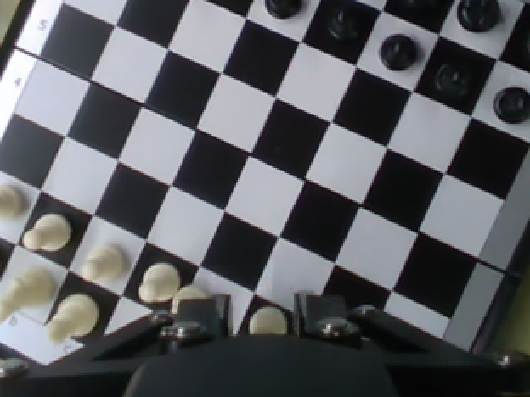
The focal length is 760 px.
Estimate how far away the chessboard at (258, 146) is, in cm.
28.0
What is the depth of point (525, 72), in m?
0.271
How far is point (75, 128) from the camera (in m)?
0.288
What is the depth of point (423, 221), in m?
0.274
